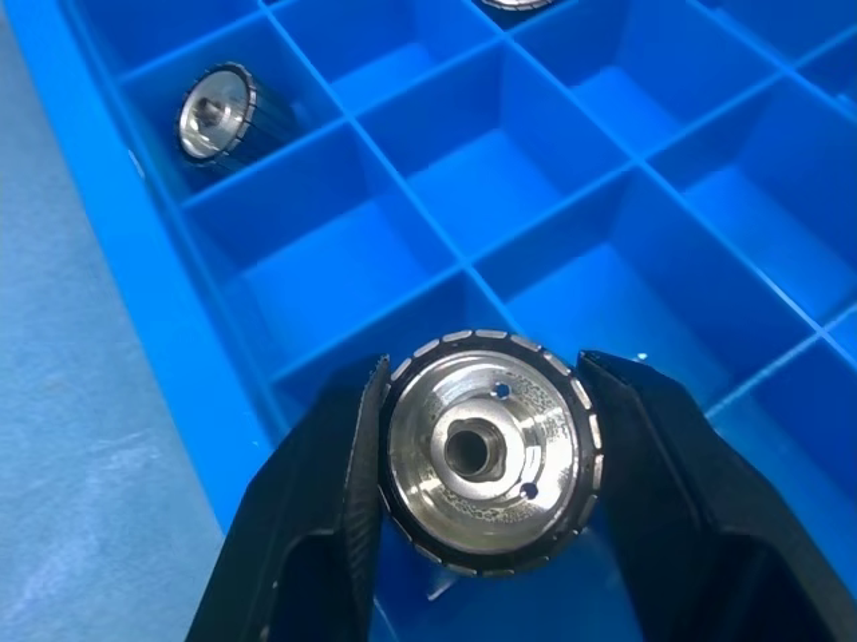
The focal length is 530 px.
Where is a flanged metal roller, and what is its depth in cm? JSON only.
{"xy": [492, 460], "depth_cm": 8.7}
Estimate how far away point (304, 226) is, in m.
0.164
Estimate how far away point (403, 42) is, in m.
0.191
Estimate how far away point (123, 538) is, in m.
0.144
